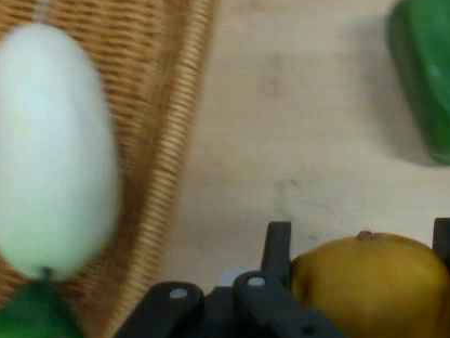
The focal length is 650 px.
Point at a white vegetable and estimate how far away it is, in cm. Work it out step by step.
Location: (53, 190)
Opposite edges: (52, 271), (55, 28)
Size in the image = sqrt((55 - 52)^2 + (271 - 28)^2) = 243 px
True size: about 11.9 cm
Distance from the camera = focal length * true size / size in the image = 650 * 11.9 / 243 = 31.8 cm
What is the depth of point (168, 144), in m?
0.274
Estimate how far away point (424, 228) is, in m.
0.311
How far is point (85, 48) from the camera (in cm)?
35.8
